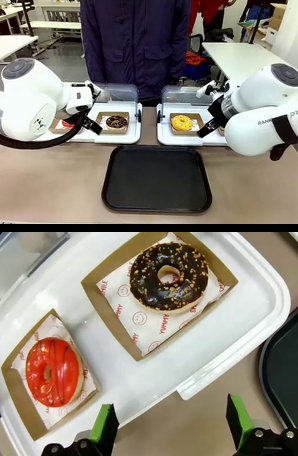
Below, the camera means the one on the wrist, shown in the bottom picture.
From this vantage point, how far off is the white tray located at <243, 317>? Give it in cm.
21.9 cm.
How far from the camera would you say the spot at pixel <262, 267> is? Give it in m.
0.204 m.
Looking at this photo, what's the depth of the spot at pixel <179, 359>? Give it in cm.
23.3 cm.
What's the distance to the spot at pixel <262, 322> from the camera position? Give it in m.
0.200 m.
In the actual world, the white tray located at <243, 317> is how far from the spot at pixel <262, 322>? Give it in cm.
2.5 cm.
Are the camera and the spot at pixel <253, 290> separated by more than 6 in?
Yes.
